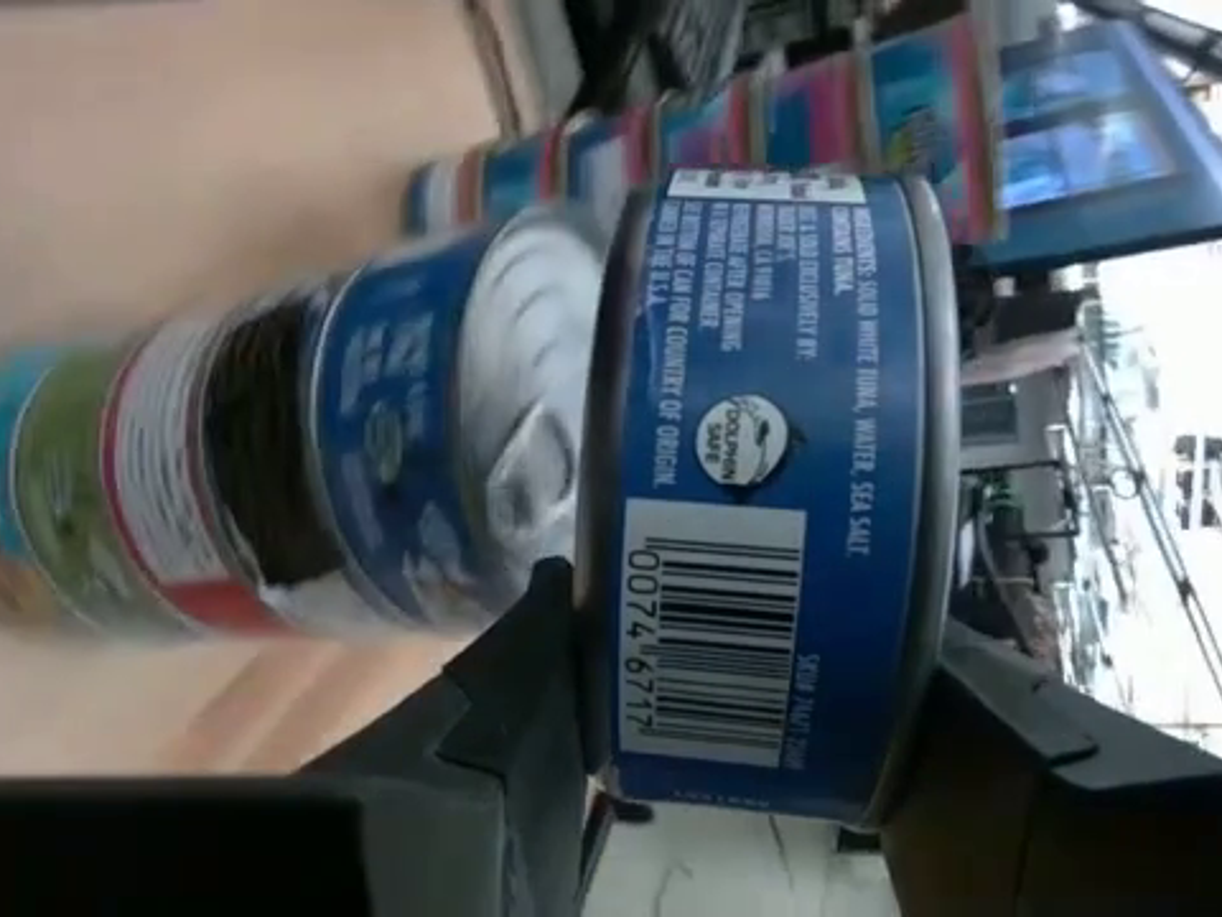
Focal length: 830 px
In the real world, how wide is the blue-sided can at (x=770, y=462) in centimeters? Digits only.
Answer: 3.4
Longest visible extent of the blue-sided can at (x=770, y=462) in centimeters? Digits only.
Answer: 6.9
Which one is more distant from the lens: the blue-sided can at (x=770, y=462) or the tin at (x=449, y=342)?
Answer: tin
